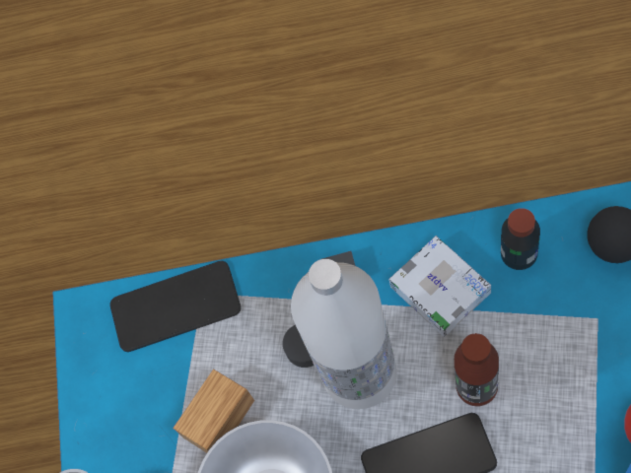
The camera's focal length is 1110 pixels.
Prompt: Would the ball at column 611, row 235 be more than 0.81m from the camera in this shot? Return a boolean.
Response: True

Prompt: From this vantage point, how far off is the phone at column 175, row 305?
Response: 1.36m

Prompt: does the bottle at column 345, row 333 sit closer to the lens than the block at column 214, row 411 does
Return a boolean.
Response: True

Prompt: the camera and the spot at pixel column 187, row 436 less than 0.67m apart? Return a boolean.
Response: False

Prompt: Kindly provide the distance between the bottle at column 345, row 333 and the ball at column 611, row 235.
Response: 0.38m

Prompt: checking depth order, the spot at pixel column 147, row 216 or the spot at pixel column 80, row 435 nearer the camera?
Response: The spot at pixel column 80, row 435

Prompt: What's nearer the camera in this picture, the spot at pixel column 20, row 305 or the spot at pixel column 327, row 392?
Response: The spot at pixel column 327, row 392

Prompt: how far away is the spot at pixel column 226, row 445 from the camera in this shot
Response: 1.25m

